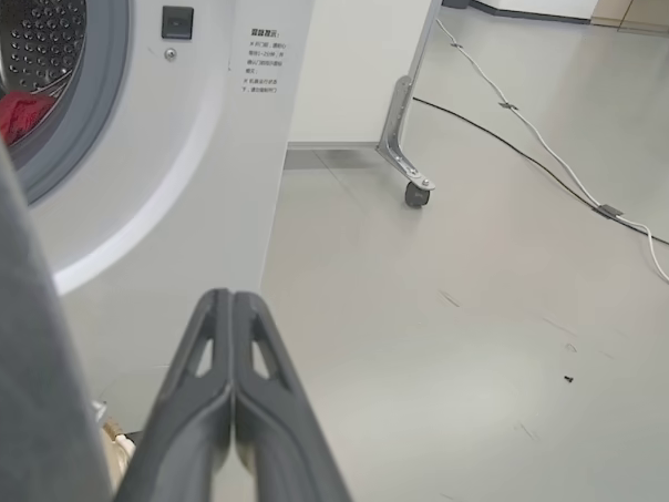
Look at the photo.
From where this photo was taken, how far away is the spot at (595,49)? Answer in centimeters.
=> 328.5 centimeters.
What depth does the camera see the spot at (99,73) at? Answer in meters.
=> 0.343 meters.
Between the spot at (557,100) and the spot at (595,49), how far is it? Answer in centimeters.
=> 136.2 centimeters.
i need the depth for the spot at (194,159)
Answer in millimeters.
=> 403 millimeters.
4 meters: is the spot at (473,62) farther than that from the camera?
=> No.
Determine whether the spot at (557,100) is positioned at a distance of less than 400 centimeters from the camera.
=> Yes.
